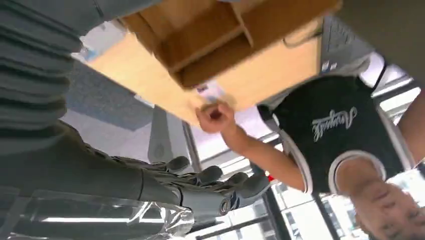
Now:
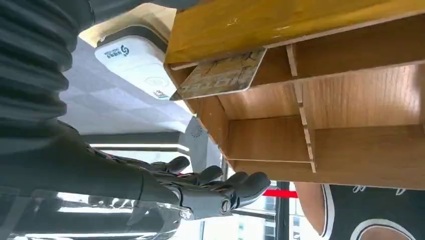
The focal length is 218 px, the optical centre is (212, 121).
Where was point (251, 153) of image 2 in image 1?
[190, 52]
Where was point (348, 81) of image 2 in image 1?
out of view
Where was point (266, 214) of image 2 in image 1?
[260, 218]
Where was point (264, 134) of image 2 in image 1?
[196, 33]
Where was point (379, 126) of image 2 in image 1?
out of view
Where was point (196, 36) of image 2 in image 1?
out of view
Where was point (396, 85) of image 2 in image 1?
out of view
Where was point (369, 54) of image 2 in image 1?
out of view
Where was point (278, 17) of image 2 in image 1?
out of view
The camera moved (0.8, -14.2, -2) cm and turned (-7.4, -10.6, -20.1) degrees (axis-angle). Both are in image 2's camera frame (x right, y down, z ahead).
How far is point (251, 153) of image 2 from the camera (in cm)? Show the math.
Same point in image 1: (190, 52)
Lens distortion: small
Corrected for the turn = (190, 52) rotated by (7.4, 10.6, 20.1) degrees = (261, 23)
Shift in y = 23 - 153 = -130 px
Pixels from centre = 23 - 121 = -98 px
Depth = (focal length × move down - pixels from centre × move ahead) / shift = (218 × (-14.2) - (-98) × (-2)) / (-130) = (-3095.6 - 196) / (-130) = -3291.6 / (-130) = 25.3 cm
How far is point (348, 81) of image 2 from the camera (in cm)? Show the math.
Same point in image 1: out of view, so can't triangulate
Estimated depth ≈ 19.5 cm
